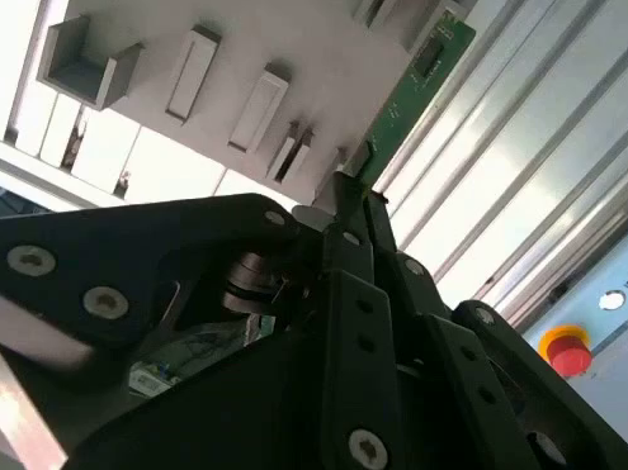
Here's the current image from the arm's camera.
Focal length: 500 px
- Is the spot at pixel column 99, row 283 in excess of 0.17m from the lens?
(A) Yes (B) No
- B
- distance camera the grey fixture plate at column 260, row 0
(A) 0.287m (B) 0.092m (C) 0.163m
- A
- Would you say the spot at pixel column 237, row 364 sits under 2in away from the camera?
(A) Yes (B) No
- B
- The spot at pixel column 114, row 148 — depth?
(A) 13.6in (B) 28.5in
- A
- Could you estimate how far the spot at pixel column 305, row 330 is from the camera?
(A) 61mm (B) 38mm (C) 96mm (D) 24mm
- C
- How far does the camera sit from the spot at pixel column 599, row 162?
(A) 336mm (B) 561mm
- A
